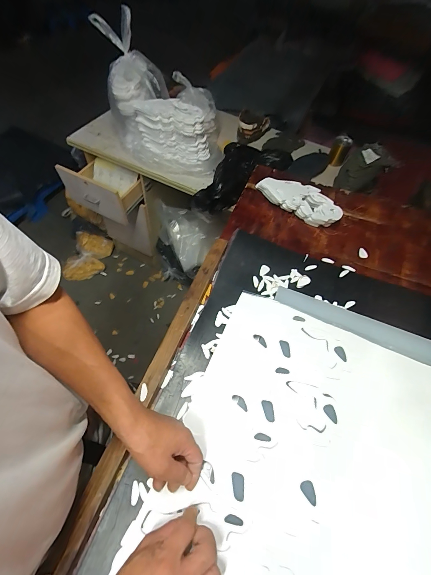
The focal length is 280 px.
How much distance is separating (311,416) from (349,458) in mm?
77

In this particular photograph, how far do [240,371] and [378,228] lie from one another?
0.583 metres

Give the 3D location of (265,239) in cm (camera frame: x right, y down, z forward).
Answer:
(13.0, -12.4, 72.0)

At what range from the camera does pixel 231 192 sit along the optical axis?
996 millimetres

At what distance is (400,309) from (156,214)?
3.605ft

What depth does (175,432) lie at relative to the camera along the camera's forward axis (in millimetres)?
388

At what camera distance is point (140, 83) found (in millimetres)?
977

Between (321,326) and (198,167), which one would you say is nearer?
(321,326)

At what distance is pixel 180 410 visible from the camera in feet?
1.590

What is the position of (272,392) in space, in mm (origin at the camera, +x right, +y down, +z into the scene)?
(99, 183, 484)

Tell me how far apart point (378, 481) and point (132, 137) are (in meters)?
1.205

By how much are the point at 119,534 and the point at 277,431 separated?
269mm

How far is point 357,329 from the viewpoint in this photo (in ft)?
1.840

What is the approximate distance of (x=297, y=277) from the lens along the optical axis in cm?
65.7

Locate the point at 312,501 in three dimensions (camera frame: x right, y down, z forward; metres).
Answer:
(0.141, 0.312, 0.404)

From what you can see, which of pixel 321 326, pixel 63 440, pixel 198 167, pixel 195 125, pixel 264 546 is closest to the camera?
pixel 63 440

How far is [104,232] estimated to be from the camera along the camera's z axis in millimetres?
1719

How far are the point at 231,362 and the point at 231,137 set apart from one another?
3.407ft

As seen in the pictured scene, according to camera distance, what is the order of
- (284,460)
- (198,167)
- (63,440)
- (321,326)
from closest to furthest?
(63,440) < (284,460) < (321,326) < (198,167)

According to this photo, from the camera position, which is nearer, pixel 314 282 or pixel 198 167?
pixel 314 282

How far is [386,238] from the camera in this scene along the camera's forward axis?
76.2cm

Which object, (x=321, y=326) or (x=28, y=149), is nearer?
(x=321, y=326)

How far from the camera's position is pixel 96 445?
0.462 meters
